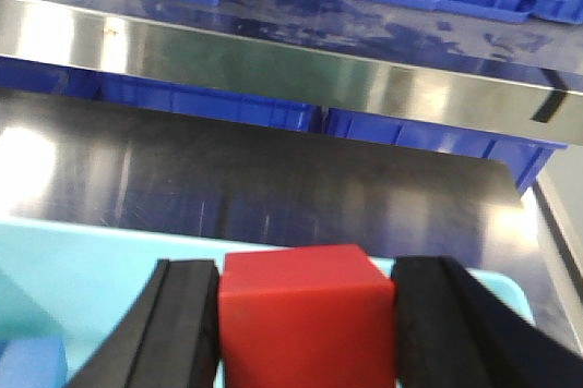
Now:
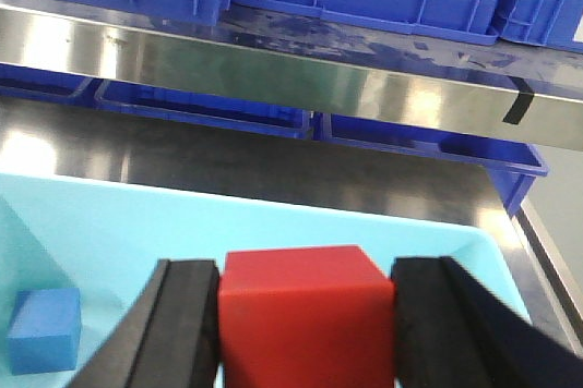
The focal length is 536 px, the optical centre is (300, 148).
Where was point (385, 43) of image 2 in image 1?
[405, 22]
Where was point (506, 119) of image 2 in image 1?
[534, 117]
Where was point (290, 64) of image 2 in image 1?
[299, 57]
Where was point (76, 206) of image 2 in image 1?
[55, 253]
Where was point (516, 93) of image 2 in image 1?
[549, 90]
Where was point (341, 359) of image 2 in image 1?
moved
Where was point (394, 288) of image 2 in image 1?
on the gripper
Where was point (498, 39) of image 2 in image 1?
[529, 16]
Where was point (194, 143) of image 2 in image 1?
[194, 139]
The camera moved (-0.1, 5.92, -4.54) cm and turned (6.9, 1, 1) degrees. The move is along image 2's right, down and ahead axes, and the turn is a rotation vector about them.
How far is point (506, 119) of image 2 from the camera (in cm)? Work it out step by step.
In image 1: (534, 117)
Lens distortion: small
Without the rotation = (534, 117) rotated by (-6.9, -1, -1) degrees = (523, 178)
Parallax in y = 178 − 119 = 59 px
Pixels from centre = 178 − 148 = 30 px
Depth = (focal length × move down − pixels from centre × move ahead) ÷ parallax = (536 × 5.92 − 30 × (-4.54)) ÷ 59 = (3173.12 − (-136.2)) ÷ 59 = 3309.32 ÷ 59 = 56.1 cm
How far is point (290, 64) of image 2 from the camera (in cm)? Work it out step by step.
In image 1: (299, 57)
Lens distortion: small
Without the rotation = (299, 57) rotated by (-6.9, -1, -1) degrees = (289, 122)
Parallax in y = 122 − 64 = 58 px
Pixels from centre = 122 − 148 = -26 px
Depth = (focal length × move down − pixels from centre × move ahead) ÷ parallax = (536 × 5.92 − (-26) × (-4.54)) ÷ 58 = (3173.12 − 118.04) ÷ 58 = 3055.08 ÷ 58 = 52.7 cm
